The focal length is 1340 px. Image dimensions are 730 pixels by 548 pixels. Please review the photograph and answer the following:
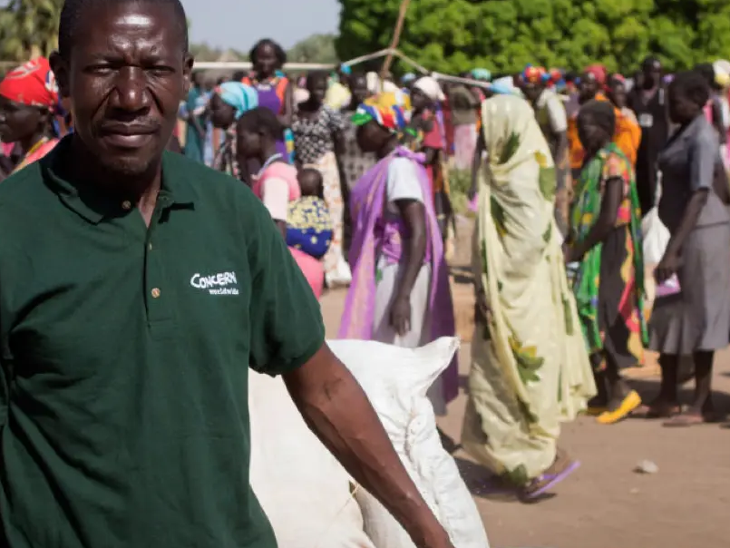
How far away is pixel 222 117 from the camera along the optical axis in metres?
9.78

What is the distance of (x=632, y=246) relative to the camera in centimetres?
759

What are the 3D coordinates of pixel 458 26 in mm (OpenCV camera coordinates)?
(1796, -4751, 25838)

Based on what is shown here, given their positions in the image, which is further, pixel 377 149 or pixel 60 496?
pixel 377 149

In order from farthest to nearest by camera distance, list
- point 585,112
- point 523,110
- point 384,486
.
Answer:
1. point 585,112
2. point 523,110
3. point 384,486

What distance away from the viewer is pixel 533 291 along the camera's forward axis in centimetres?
615

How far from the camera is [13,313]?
5.95ft

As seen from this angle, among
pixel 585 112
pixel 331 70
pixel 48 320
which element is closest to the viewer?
pixel 48 320

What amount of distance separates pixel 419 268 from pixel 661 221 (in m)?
2.47

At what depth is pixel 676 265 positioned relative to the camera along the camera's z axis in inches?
293

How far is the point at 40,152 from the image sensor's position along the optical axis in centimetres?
444

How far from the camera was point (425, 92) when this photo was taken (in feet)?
38.2

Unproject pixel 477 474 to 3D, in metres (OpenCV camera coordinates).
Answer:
(0.56, 1.00, 6.65)

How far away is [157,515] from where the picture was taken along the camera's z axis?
1.88m

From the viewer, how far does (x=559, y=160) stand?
11.9 metres

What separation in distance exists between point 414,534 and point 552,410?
3912 millimetres

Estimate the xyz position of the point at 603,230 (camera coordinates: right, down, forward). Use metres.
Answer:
(1.30, -0.23, 7.31)

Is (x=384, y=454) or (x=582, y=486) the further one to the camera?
(x=582, y=486)

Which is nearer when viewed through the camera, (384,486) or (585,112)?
(384,486)

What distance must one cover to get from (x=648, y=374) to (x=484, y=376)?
325 centimetres

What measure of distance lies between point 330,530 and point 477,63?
2315 cm

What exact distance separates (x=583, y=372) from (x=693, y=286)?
1.02m

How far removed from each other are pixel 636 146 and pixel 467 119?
8986 millimetres
